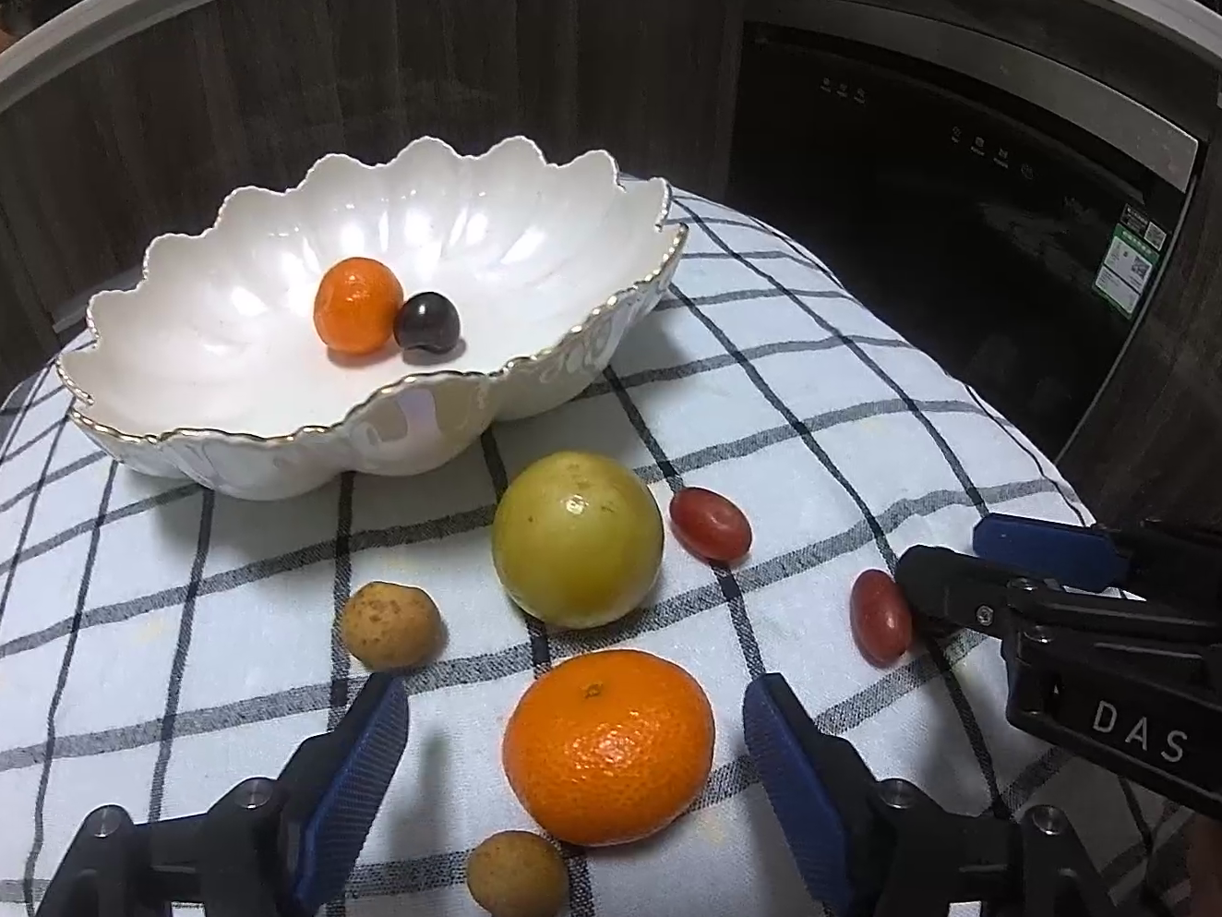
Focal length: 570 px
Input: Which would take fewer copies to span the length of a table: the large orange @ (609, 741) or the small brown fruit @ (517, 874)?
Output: the large orange
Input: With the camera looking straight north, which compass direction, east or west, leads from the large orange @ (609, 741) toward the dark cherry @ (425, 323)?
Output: west
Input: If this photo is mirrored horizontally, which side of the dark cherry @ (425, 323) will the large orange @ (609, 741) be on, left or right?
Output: left
